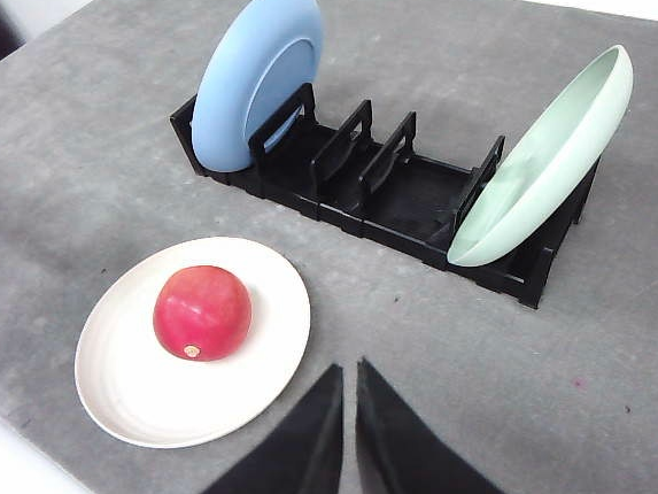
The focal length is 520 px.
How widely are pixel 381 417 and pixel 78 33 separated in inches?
37.93

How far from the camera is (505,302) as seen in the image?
0.45 meters

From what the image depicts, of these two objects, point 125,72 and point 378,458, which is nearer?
point 378,458

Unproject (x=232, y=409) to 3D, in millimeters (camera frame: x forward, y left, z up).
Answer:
(417, 77, -130)

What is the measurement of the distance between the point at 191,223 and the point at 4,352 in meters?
0.21

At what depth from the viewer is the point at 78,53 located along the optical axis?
0.83 metres

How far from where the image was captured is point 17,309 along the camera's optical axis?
524 millimetres

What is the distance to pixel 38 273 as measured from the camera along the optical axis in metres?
0.55

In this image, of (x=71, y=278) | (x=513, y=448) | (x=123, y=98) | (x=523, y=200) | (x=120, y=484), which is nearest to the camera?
(x=523, y=200)

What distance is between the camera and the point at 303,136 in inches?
23.99

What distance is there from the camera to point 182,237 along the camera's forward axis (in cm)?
55.6

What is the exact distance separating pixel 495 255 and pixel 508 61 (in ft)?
1.29

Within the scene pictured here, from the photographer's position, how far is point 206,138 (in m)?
0.48

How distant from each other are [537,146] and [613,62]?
115 millimetres

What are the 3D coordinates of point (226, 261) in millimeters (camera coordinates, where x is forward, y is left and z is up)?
(509, 99, -14)

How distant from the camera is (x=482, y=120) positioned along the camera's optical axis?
0.60 metres

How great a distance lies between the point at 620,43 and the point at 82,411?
2.403ft

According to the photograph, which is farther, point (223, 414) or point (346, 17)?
point (346, 17)

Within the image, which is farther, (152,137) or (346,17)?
(346,17)

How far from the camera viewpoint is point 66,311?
515 millimetres

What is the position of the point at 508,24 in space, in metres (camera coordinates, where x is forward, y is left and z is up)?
(0.718, -0.247, 0.307)

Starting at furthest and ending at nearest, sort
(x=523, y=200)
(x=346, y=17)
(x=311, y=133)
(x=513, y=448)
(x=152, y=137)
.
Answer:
(x=346, y=17) > (x=152, y=137) > (x=311, y=133) > (x=513, y=448) > (x=523, y=200)

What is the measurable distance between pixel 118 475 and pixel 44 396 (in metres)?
0.11
